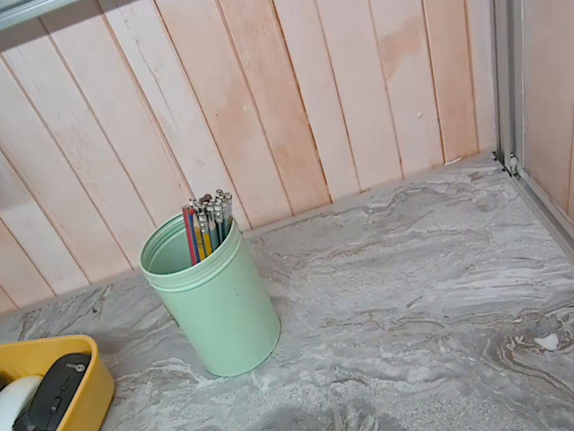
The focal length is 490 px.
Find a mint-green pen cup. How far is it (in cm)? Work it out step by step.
Location: (213, 296)
Endpoints: (170, 220), (264, 360)
Apparent size = sqrt((264 - 170)^2 + (360 - 220)^2) = 169 px
True size: about 18.6 cm
Depth = focal length * true size / apparent size = 490 * 18.6 / 169 = 53.9 cm
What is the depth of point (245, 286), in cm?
54.1
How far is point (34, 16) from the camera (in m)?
0.601
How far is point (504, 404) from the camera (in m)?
0.471
